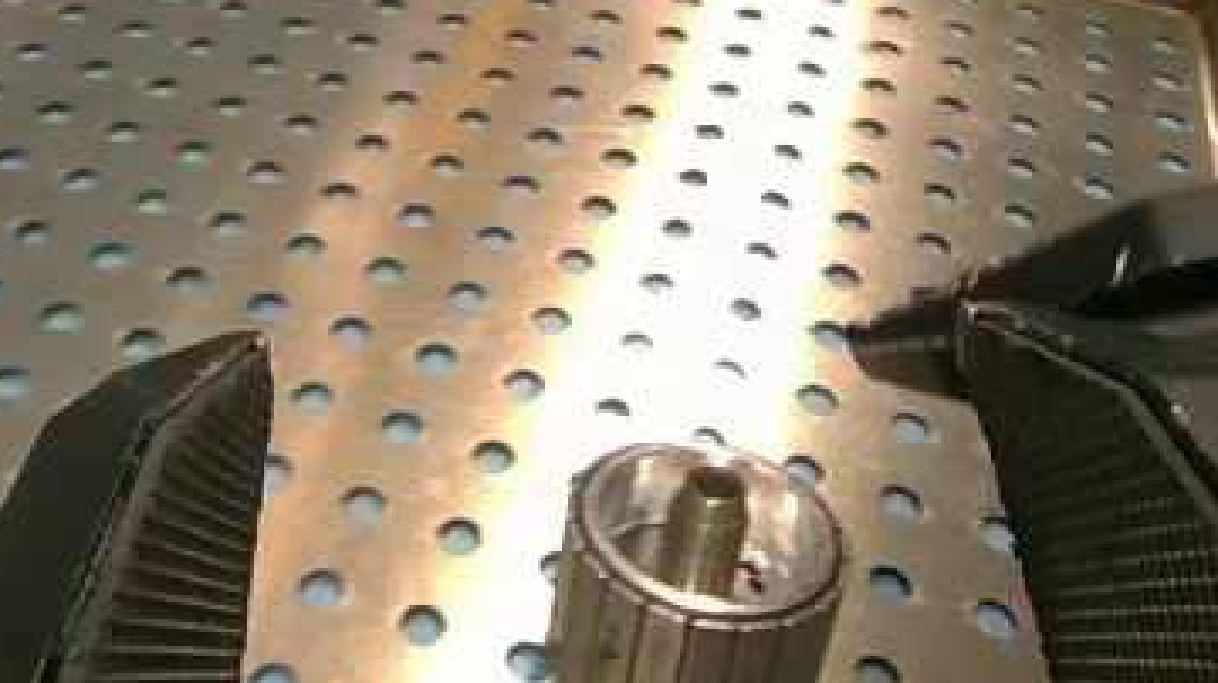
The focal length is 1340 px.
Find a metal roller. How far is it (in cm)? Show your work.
Pixel: (698, 562)
Edge pixels: (560, 576), (830, 621)
Apparent span = √((830 − 560)² + (621 − 576)²) = 274 px
True span ≈ 3.4 cm
Depth = focal length × true span / apparent span = 1340 × 3.4 / 274 = 16.6 cm
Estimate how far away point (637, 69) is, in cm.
27.5
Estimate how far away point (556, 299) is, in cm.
22.8
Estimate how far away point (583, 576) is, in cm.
16.8
